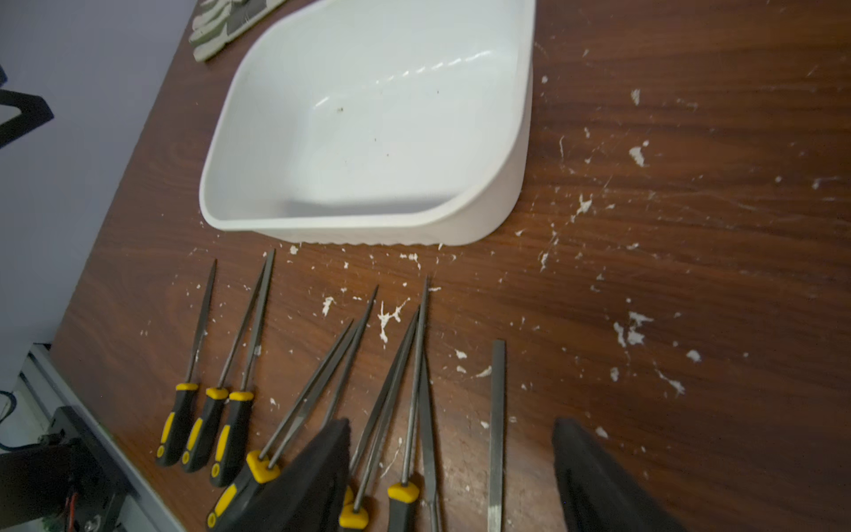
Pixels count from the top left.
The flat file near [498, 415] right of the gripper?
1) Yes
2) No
1
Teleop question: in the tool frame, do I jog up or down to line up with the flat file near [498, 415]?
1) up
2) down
2
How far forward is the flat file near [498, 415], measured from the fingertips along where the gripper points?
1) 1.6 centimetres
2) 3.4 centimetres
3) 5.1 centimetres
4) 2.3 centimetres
3
